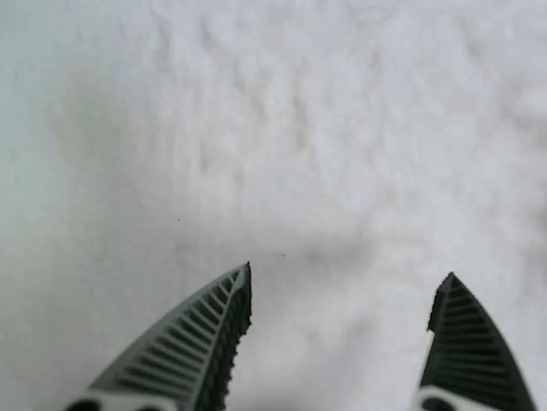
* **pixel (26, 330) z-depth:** 18.6 centimetres
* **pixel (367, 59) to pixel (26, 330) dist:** 19.9 centimetres
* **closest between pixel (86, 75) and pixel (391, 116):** pixel (391, 116)
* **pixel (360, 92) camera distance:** 15.7 centimetres
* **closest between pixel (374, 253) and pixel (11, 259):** pixel (374, 253)
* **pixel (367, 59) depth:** 15.7 centimetres
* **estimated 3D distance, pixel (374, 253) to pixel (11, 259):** 17.2 centimetres
